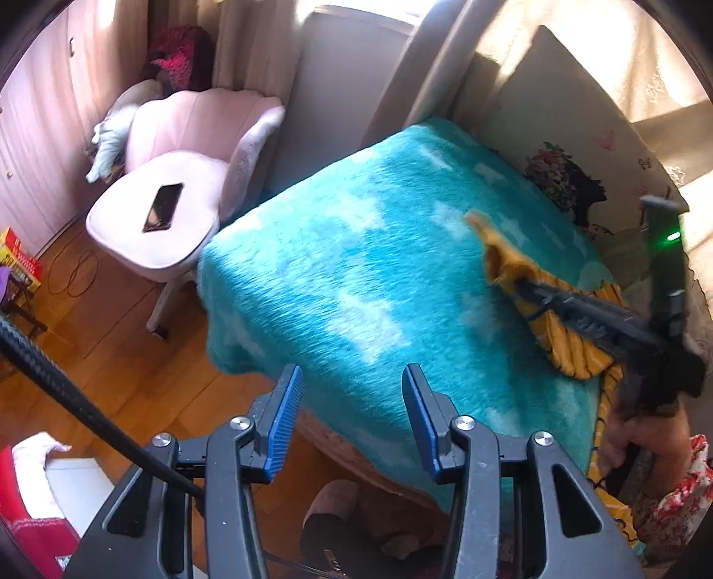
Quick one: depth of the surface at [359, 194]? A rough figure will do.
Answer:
0.26 meters
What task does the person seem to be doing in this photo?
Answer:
Handling a striped yellow cloth or garment on a bed
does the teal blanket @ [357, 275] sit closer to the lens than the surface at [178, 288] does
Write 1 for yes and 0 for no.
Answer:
1
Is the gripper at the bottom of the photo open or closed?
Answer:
Open
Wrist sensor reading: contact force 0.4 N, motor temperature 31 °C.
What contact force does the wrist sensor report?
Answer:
0.4 N
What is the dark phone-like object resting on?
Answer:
The seat of the pink chair
